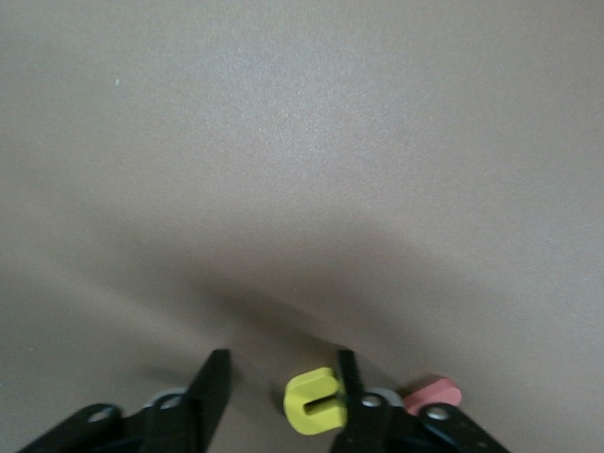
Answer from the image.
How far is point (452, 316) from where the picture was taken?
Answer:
0.153 meters
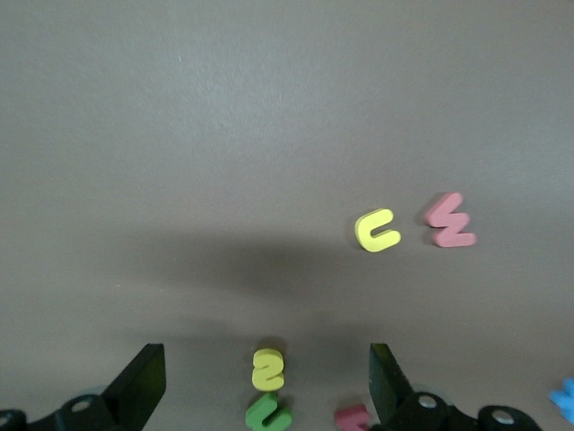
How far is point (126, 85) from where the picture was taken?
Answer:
0.194 meters
